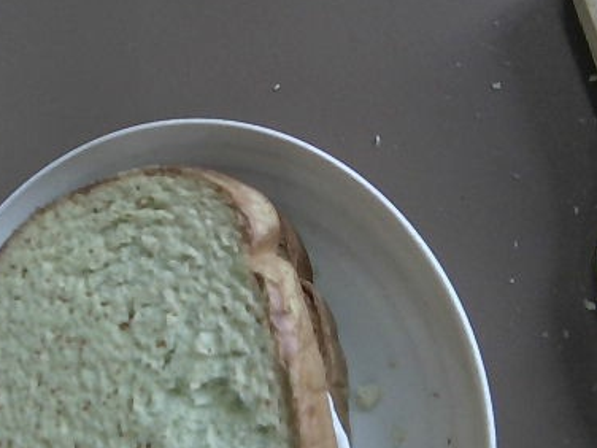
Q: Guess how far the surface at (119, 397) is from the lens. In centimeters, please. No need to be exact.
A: 21
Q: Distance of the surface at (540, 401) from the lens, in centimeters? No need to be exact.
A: 22
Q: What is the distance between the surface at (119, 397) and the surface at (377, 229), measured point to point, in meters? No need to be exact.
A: 0.09
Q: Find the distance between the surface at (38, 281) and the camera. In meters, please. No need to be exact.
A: 0.23
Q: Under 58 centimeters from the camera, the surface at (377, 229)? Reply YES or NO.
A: YES
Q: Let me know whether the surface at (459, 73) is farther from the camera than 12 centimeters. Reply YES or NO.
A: YES
